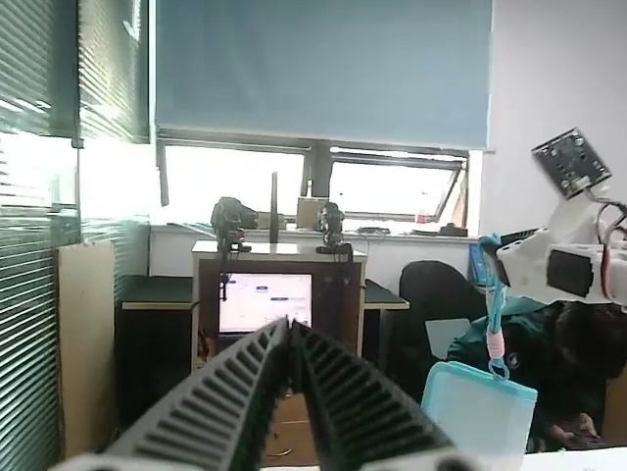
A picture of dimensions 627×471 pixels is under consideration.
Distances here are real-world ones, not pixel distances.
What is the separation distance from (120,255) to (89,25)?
82.0 centimetres

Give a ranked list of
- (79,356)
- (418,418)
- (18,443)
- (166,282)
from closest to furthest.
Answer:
(418,418) → (18,443) → (79,356) → (166,282)

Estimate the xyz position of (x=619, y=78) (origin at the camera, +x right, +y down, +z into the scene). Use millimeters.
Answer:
(2018, -1029, 2912)

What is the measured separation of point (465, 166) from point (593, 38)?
3.877 feet

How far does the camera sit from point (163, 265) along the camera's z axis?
225.8 centimetres

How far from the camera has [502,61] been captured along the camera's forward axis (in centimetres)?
274.5

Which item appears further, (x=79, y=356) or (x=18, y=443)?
(x=79, y=356)

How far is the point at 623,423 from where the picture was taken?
4.965ft

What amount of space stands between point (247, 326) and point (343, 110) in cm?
148.8

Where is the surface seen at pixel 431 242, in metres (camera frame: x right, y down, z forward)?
(0.706, 0.047, 2.657)

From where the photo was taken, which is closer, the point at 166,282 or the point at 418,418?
the point at 418,418

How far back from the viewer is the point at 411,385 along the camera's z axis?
215.1cm

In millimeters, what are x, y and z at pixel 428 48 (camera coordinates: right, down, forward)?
(681, -1106, 2638)

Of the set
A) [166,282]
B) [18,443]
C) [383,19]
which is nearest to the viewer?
[18,443]

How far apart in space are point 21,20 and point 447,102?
2.254 m

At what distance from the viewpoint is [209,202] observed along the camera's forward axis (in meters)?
2.506

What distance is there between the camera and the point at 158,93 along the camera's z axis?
2.325 m

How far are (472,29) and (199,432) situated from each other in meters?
3.066

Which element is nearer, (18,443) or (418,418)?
(418,418)

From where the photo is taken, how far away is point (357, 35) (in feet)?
8.335

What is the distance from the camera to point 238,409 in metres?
0.093

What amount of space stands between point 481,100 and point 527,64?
15.52 inches

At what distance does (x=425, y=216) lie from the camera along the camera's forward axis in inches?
110.71
